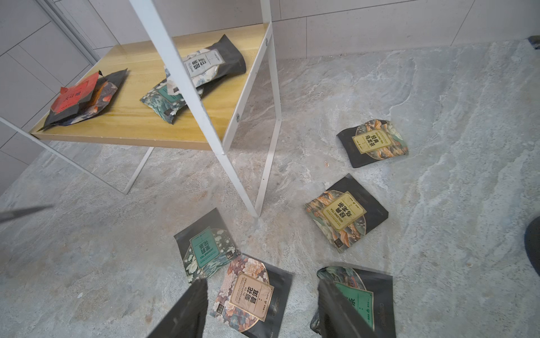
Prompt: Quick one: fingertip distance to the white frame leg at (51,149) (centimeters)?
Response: 36.3 centimeters

